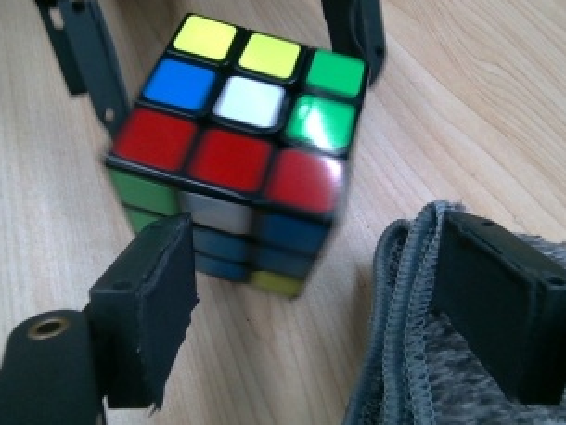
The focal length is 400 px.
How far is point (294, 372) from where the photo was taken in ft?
0.416

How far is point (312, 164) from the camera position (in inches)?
3.74

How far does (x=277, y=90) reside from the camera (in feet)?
0.340

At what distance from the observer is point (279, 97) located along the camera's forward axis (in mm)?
103

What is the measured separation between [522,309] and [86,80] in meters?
0.109

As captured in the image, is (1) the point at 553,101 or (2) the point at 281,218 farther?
(1) the point at 553,101

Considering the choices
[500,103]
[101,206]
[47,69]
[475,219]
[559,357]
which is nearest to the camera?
[559,357]

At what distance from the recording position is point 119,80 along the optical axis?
0.106m

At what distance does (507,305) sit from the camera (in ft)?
0.228

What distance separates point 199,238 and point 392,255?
6.4 cm

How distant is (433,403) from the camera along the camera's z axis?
0.344ft

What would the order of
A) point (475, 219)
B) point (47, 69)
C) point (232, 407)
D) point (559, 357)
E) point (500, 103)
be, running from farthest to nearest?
point (500, 103), point (47, 69), point (232, 407), point (475, 219), point (559, 357)

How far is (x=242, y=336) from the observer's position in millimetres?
130

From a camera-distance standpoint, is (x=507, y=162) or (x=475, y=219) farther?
(x=507, y=162)

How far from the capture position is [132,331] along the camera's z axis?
0.062 metres

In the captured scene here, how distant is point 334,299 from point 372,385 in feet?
0.103

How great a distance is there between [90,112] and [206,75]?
84 millimetres

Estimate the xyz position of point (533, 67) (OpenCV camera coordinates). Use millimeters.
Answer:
(133, -77, 213)

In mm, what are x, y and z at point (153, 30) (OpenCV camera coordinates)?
(-62, -87, 190)

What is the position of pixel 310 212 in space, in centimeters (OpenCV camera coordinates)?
(0.6, 0.0, 9.1)

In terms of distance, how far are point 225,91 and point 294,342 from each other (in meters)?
0.080

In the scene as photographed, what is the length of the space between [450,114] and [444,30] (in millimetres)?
61

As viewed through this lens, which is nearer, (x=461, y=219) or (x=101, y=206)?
(x=461, y=219)
